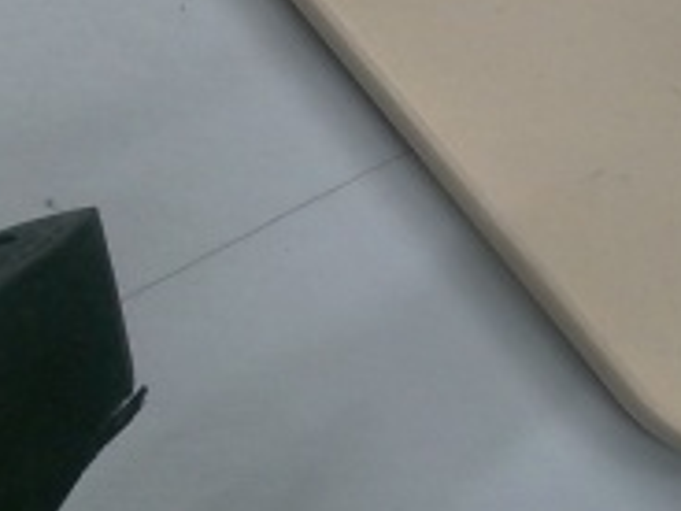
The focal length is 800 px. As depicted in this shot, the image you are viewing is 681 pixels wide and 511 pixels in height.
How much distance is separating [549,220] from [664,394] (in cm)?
5.0

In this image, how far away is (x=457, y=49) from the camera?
208 millimetres

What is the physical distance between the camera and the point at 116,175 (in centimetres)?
18.8

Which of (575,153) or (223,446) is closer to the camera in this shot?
(223,446)

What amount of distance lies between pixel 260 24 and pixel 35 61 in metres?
0.054

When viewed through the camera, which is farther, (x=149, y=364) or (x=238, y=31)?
(x=238, y=31)

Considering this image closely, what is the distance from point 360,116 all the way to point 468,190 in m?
0.036

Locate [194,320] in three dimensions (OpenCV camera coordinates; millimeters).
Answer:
(-30, 14, 176)

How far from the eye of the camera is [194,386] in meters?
0.169

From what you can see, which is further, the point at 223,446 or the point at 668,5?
the point at 668,5

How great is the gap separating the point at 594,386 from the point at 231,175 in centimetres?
9.8

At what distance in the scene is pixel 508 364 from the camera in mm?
181

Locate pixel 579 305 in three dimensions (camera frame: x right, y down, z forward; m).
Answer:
(0.055, 0.011, 0.178)

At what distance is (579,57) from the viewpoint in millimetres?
213

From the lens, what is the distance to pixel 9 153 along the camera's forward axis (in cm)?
18.7

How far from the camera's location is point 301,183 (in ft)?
0.637

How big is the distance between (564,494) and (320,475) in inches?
2.12

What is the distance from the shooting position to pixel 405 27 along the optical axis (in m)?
0.209

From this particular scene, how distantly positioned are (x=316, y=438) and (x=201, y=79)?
0.092m

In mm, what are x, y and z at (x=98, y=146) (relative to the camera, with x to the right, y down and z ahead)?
(-53, -24, 190)

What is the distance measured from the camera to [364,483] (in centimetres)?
16.4
